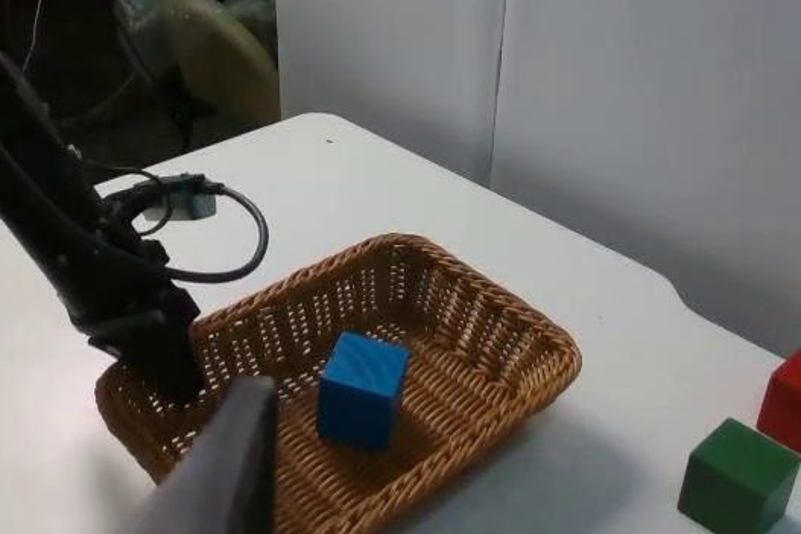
To pick up the blue cube, how wide is it across? Close to 53 mm.
Between the blue cube at x=360, y=385 and the basket at x=497, y=329, what's the distance? roughly 134 mm
